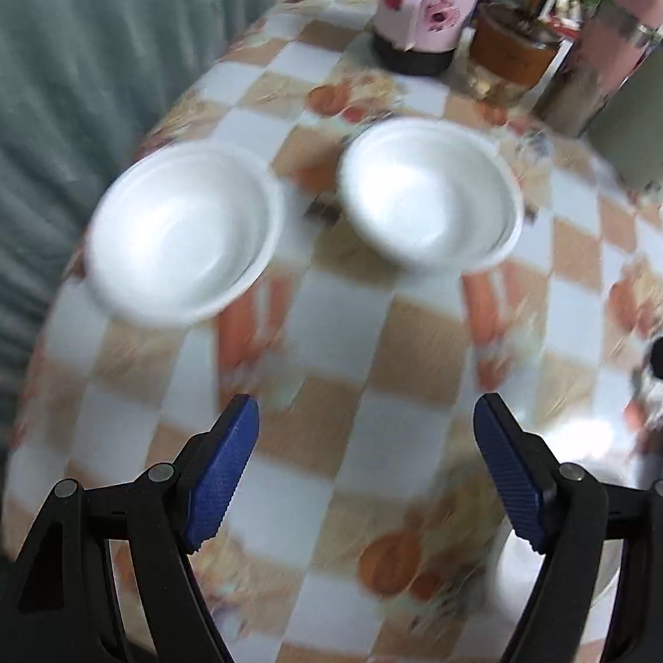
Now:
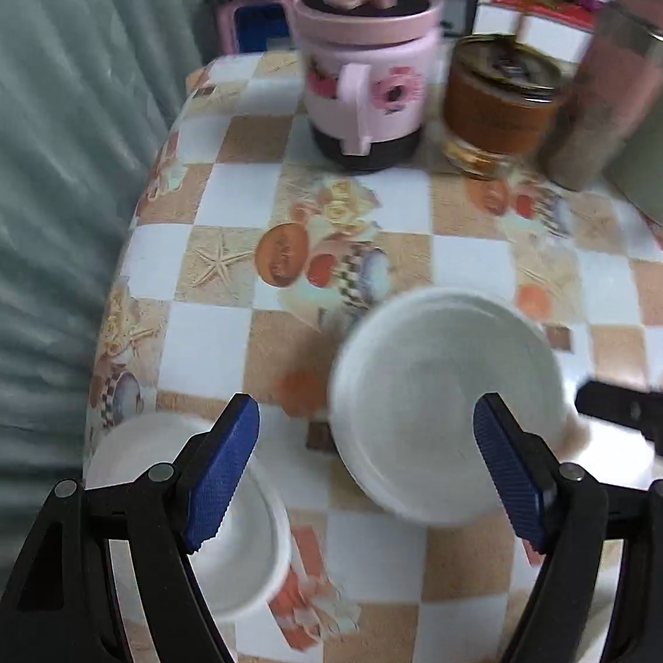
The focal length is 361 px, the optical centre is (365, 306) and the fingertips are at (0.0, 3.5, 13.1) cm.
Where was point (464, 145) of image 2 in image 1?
[479, 71]
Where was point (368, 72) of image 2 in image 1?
out of view
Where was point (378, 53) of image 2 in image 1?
out of view
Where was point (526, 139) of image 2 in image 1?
[524, 72]
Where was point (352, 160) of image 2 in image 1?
[397, 60]
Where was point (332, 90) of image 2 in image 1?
[398, 4]
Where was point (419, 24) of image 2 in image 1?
out of view
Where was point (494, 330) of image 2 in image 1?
[474, 170]
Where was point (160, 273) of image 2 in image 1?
[232, 88]
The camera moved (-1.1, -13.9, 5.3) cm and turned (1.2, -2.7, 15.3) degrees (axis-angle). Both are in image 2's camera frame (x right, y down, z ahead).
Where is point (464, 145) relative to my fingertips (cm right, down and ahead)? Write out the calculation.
Same point in image 1: (479, 71)
Lens distortion: too large to triangulate
Depth ≈ 24.8 cm
Right of the camera ≈ 7.5 cm
Down from the camera ≈ -12.3 cm
From the fingertips = (right, down, depth) - fingertips = (7.5, -12.3, 24.8) - (0.0, 3.5, 13.1) = (7.5, -15.8, 11.7) cm
Between the fingers? no
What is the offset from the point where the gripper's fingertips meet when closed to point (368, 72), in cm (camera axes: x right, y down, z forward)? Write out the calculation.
Same point in image 1: out of view, so can't triangulate
Depth ≈ 18.1 cm
Right of the camera ≈ 0.2 cm
Down from the camera ≈ -13.9 cm
From the fingertips = (right, down, depth) - fingertips = (0.2, -13.9, 18.1) - (0.0, 3.5, 13.1) = (0.2, -17.4, 5.0) cm
Between the fingers? no
